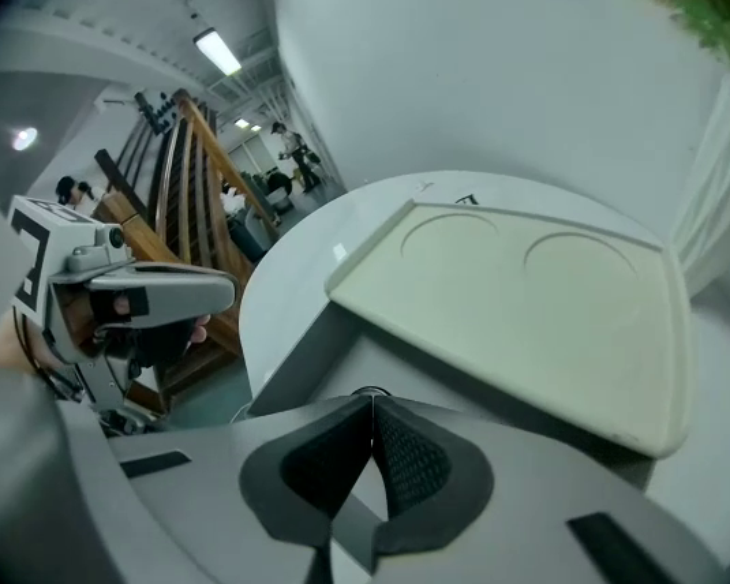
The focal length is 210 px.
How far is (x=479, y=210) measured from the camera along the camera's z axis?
16.7cm

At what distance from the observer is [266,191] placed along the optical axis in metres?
3.163

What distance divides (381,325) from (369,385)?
72mm

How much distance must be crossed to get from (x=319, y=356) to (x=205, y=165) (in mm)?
2809

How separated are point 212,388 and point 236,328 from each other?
0.791m

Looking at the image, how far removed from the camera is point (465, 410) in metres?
0.129

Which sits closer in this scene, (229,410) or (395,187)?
(395,187)

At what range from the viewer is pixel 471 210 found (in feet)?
0.565

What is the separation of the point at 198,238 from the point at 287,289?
5.221ft

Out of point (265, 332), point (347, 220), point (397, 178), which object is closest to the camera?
point (265, 332)

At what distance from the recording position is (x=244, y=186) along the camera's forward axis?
2.267 m

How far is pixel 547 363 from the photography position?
0.076 m

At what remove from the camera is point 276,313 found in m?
0.321

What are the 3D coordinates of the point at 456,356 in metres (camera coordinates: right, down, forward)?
(0.047, 0.034, 0.099)

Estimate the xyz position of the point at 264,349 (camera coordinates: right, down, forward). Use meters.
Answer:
(-0.145, 0.082, 0.275)

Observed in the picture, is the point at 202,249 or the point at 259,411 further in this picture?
the point at 202,249

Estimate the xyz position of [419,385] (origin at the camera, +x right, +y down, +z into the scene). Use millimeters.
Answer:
(44, 76, 156)

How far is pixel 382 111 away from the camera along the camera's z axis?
67.5 cm

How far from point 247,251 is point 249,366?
6.901ft

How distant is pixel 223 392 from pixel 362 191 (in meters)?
1.716

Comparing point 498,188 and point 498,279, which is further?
point 498,188

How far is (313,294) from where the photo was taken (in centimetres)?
31.4

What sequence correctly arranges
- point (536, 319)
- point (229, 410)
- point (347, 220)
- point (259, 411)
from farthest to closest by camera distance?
point (229, 410), point (347, 220), point (259, 411), point (536, 319)
